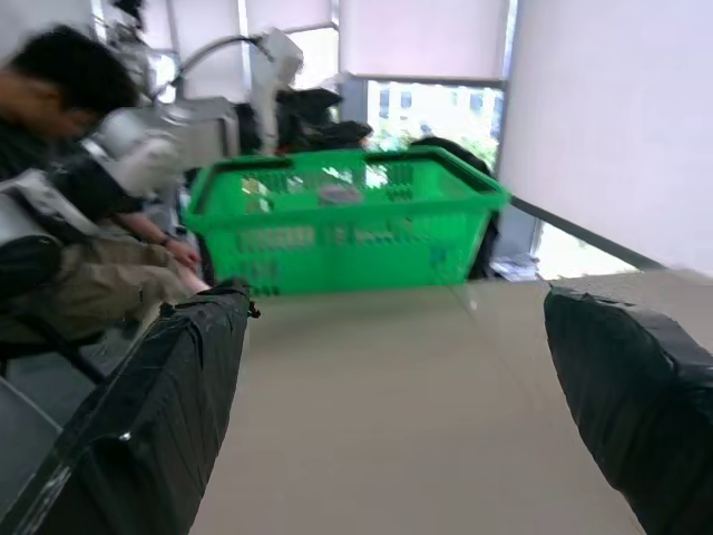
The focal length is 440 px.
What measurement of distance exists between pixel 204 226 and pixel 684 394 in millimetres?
622

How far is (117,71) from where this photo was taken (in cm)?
88.0

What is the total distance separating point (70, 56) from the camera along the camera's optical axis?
2.831 ft

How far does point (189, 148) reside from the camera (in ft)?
1.248

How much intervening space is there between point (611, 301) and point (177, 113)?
384 mm

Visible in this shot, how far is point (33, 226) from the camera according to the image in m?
0.337

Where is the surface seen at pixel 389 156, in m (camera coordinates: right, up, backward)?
(0.071, 0.203, -0.807)

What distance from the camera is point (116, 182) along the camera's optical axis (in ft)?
1.180

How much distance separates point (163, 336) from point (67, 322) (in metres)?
0.802

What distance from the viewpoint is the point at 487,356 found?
1.434ft

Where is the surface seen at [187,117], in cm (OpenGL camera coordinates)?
(-14.2, 13.0, -37.9)

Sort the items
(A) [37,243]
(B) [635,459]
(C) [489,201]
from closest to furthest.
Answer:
(B) [635,459] → (A) [37,243] → (C) [489,201]

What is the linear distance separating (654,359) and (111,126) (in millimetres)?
397

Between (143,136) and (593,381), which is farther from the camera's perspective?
(143,136)

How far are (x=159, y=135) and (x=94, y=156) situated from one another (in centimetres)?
5.4

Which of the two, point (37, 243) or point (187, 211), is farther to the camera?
point (187, 211)

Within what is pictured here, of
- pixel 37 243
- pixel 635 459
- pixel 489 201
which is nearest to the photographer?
pixel 635 459

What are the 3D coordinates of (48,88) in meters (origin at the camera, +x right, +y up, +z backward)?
(-0.608, 0.360, -0.872)

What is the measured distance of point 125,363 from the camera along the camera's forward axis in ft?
0.208

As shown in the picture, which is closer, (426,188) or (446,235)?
(446,235)

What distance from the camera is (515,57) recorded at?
52.46 inches

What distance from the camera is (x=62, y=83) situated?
0.873m

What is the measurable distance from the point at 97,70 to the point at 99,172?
2.242 feet
